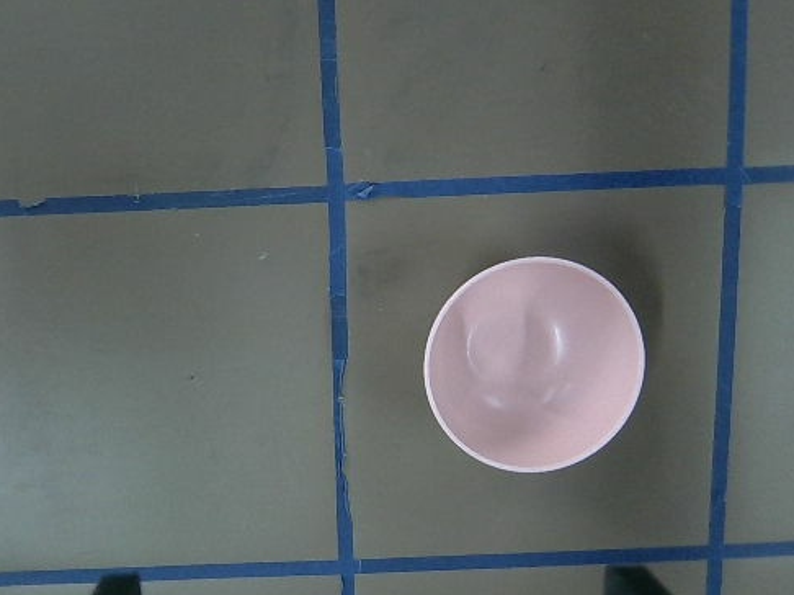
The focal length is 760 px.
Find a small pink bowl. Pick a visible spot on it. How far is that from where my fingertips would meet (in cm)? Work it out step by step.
Where the fingertips would meet: at (368, 588), depth ≈ 16.0 cm
Small pink bowl: at (535, 357), depth ≈ 45.6 cm
Ahead = object depth - fingertip depth = 45.6 - 16.0 = 29.6 cm
Right of the fingertips ≈ 12.2 cm
Down from the fingertips ≈ -3.3 cm
Straight-line distance = √(ahead² + right² + down²) = √(29.6² + 12.2² + (-3.3)²) = 32.2 cm
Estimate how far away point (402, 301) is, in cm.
45.6
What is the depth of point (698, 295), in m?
0.45
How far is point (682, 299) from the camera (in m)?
0.45
